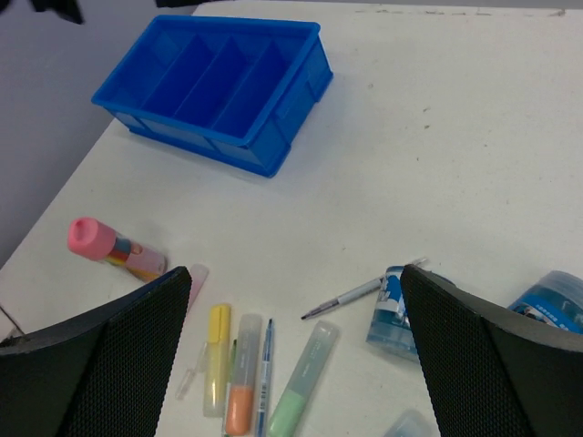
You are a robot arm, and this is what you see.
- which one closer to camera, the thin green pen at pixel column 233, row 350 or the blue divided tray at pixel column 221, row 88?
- the thin green pen
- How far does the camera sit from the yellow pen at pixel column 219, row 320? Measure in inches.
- 15.9 inches
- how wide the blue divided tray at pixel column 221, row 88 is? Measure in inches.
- 8.1 inches
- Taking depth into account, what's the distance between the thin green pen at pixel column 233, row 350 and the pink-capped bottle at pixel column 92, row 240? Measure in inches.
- 7.6 inches
